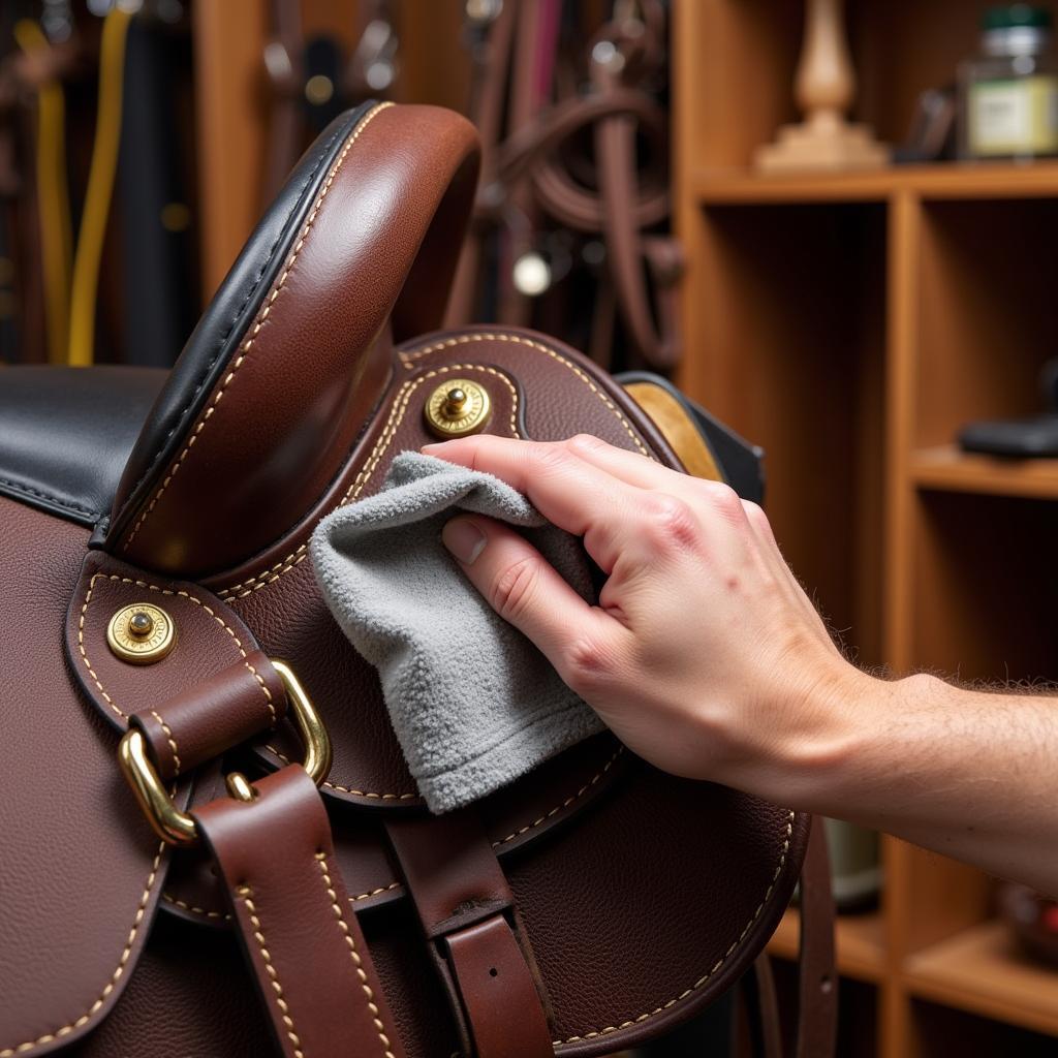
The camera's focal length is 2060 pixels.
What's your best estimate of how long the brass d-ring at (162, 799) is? 6.2 centimetres
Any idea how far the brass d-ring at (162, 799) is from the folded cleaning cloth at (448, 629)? 10.8 centimetres
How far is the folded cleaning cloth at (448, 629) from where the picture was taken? 67.4 centimetres
